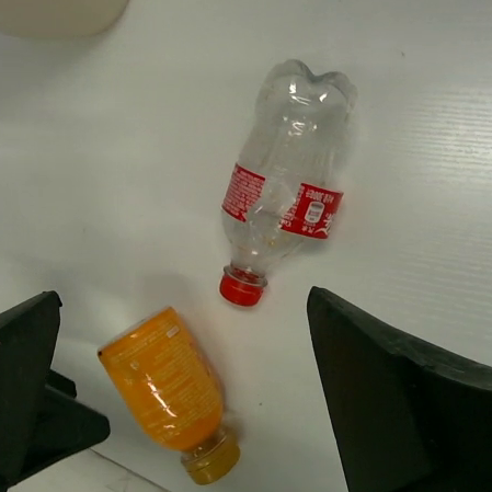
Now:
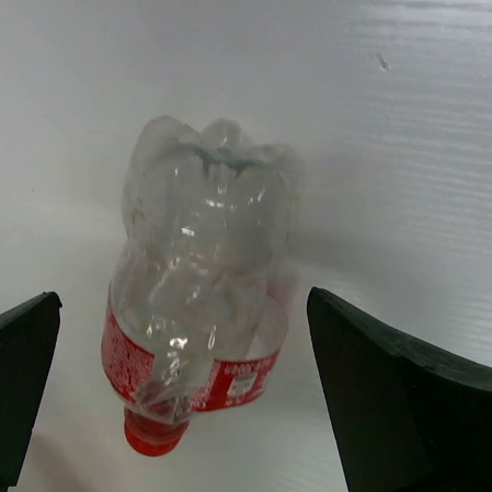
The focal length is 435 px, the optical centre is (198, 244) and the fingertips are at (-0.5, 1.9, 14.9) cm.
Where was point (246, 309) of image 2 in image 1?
[322, 152]
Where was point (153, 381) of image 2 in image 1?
[262, 200]
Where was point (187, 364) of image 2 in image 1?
[285, 185]
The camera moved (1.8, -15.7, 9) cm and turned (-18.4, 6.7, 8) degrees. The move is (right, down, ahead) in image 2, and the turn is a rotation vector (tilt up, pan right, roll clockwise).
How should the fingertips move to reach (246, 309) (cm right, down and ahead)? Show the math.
In image 1: (322, 152)
Lens distortion: small
Corrected for the turn = (322, 152) rotated by (18.4, -6.7, -8) degrees = (255, -21)
Shift in y = -21 - 309 = -330 px
Pixels from centre = -21 - 244 = -265 px
Depth = (focal length × move down - pixels from centre × move ahead) / shift = (435 × (-15.7) - (-265) × 9) / (-330) = (-6829.5 - (-2385)) / (-330) = -4444.5 / (-330) = 13.5 cm
Right of the camera = (x - centre x) × depth / focal length = (246 - 198) × 13.5 / 435 = 1.5 cm
Down from the camera = (y - centre y) × depth / focal length = (309 - 244) × 13.5 / 435 = 2.0 cm
Offset = (right, down, depth) - fingertips = (1.5, 2.0, 13.5) - (-0.5, 1.9, 14.9) = (2.0, 0.1, -1.4) cm
Between the fingers? maybe
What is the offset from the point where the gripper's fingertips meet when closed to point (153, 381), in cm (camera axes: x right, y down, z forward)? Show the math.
In image 1: (262, 200)
Lens distortion: small
Corrected for the turn = (262, 200) rotated by (18.4, -6.7, -8) degrees = (196, 44)
Shift in y = 44 - 381 = -337 px
Pixels from centre = 44 - 244 = -200 px
Depth = (focal length × move down - pixels from centre × move ahead) / shift = (435 × (-15.7) - (-200) × 9) / (-337) = (-6829.5 - (-1800)) / (-337) = -5029.5 / (-337) = 14.9 cm
Right of the camera = (x - centre x) × depth / focal length = (153 - 198) × 14.9 / 435 = -1.5 cm
Down from the camera = (y - centre y) × depth / focal length = (381 - 244) × 14.9 / 435 = 4.7 cm
Offset = (right, down, depth) - fingertips = (-1.5, 4.7, 14.9) - (-0.5, 1.9, 14.9) = (-1.0, 2.8, 0.0) cm
Between the fingers? maybe
